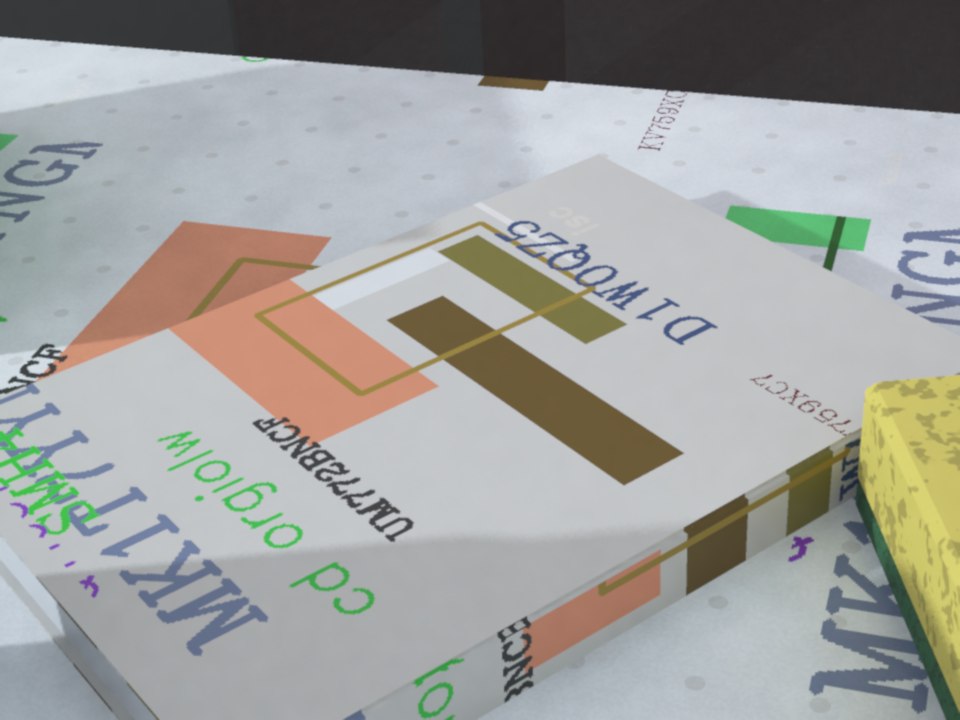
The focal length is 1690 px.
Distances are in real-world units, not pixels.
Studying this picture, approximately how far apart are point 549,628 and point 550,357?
0.267 feet

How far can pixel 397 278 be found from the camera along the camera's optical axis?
40.1cm

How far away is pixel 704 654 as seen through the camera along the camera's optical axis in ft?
1.027

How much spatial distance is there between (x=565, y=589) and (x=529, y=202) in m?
0.148

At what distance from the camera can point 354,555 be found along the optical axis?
0.317 m

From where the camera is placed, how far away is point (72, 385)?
370 mm

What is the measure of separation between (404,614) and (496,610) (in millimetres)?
16

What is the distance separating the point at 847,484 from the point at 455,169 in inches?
7.04

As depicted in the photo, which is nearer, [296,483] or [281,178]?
[296,483]

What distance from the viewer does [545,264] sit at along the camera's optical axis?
0.403 meters

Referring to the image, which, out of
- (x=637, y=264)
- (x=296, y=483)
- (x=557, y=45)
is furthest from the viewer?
(x=557, y=45)

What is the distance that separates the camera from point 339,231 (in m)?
0.456

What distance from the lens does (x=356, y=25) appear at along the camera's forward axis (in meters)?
2.225

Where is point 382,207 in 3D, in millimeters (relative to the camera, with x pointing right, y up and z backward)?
(-27, 42, -466)

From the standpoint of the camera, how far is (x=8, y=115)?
53.0 cm

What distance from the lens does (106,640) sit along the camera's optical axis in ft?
0.986

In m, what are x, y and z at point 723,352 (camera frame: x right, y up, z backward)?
(0.053, 0.002, -0.368)

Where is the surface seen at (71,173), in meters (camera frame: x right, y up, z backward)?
(-0.119, 0.054, -0.494)

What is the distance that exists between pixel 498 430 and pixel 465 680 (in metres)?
0.067

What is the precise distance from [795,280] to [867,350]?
1.28 inches

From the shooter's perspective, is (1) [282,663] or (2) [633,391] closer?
(1) [282,663]

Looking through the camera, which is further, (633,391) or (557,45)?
(557,45)

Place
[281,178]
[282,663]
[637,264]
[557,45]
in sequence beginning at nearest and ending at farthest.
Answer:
[282,663], [637,264], [281,178], [557,45]
